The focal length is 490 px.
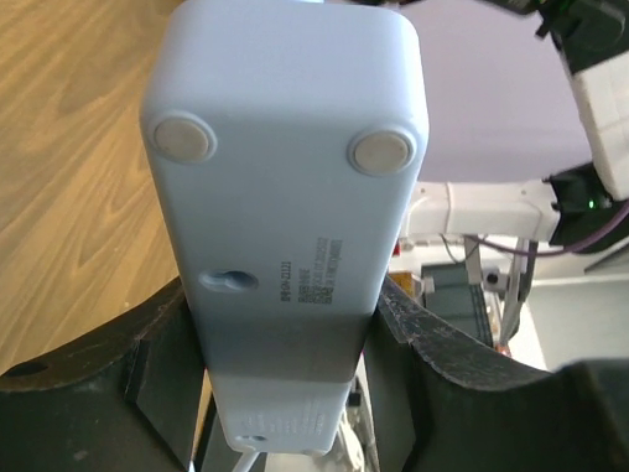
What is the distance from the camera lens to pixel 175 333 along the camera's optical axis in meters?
0.104

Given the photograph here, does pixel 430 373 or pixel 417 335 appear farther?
pixel 417 335

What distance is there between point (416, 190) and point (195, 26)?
20.67 inches

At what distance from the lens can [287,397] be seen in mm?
144

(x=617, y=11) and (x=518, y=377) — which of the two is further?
(x=617, y=11)

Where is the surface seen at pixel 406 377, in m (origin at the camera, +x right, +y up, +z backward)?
(0.015, -0.023, -0.081)

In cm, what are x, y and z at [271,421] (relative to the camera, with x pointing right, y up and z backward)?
(-1.4, -6.1, -16.1)

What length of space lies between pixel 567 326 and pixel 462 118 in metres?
2.552

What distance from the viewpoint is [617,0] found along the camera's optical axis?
379 millimetres

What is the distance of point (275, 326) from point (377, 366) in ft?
0.082

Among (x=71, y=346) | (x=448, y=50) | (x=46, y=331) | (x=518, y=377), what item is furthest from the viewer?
(x=448, y=50)

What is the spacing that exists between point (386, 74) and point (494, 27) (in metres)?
0.783

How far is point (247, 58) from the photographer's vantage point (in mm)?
68

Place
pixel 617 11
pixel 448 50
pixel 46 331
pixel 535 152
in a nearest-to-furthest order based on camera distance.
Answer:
pixel 46 331
pixel 617 11
pixel 448 50
pixel 535 152

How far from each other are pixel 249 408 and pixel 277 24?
0.386 ft

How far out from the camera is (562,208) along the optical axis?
541 mm

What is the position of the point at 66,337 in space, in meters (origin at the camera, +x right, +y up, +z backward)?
(-0.129, -0.053, -0.249)

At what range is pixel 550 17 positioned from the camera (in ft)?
1.288

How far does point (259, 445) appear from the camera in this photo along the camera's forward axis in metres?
0.178

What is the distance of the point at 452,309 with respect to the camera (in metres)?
2.753

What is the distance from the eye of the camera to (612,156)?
1.599 ft

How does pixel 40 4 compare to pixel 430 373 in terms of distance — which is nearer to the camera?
pixel 430 373

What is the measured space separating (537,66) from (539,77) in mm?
21
